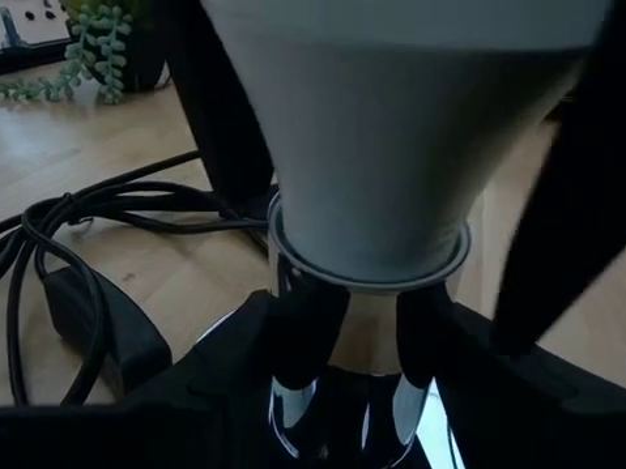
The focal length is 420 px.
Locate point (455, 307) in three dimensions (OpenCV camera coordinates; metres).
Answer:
(0.031, 0.016, 0.093)

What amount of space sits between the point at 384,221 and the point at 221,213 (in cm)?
16.8

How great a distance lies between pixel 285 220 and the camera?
3.03 inches

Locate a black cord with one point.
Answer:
(15, 297)

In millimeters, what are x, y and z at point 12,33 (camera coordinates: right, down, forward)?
(-317, -212, 444)

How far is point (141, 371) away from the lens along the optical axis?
0.119 meters

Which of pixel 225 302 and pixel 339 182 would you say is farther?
pixel 225 302

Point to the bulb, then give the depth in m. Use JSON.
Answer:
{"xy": [370, 144], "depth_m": 0.054}

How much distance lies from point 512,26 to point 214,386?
5.9 centimetres

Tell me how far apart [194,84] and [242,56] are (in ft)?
0.072

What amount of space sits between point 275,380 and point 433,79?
72mm

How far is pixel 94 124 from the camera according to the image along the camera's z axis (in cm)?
32.8

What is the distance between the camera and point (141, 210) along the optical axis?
21.9cm

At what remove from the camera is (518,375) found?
0.065 m

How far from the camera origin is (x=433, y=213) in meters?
0.065

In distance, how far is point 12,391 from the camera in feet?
0.435

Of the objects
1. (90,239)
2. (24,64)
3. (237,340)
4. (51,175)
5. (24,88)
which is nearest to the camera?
(237,340)

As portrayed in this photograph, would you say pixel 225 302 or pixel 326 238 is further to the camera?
pixel 225 302

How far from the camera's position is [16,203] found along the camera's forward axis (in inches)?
8.98
